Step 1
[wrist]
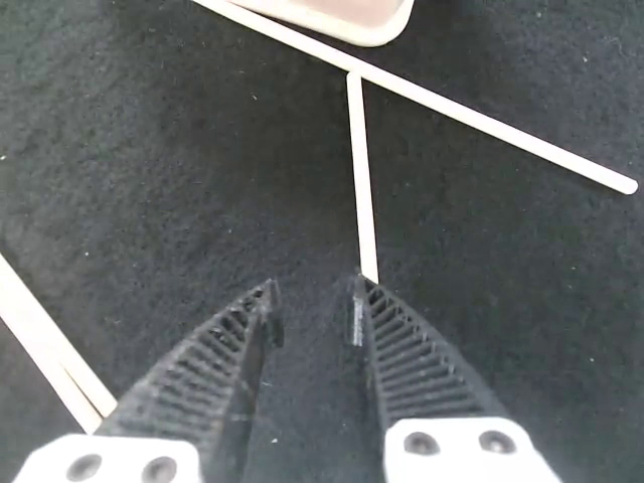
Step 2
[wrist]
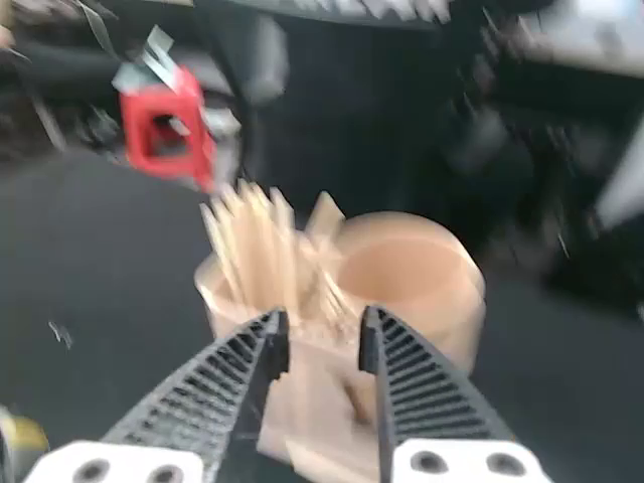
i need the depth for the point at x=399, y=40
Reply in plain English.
The camera sees the point at x=399, y=40 at a depth of 66.9 centimetres.
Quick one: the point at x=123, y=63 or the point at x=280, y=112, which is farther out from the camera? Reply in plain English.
Comparing the point at x=123, y=63 and the point at x=280, y=112, the more distant object is the point at x=123, y=63.
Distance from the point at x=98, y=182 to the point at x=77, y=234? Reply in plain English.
The Euclidean distance from the point at x=77, y=234 to the point at x=98, y=182 measures 10.6 centimetres.
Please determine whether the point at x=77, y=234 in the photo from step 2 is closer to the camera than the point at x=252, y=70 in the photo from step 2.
Yes.
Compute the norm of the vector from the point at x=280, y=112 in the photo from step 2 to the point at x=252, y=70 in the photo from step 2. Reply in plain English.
The straight-line distance between the point at x=280, y=112 in the photo from step 2 and the point at x=252, y=70 in the photo from step 2 is 8.8 centimetres.
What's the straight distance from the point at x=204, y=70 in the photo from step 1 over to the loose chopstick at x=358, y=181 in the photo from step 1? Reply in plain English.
The loose chopstick at x=358, y=181 in the photo from step 1 lies at a distance from the point at x=204, y=70 in the photo from step 1 of about 7.8 centimetres.
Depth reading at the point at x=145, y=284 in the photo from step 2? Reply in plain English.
From where the picture was taken, the point at x=145, y=284 in the photo from step 2 is about 46.1 centimetres away.
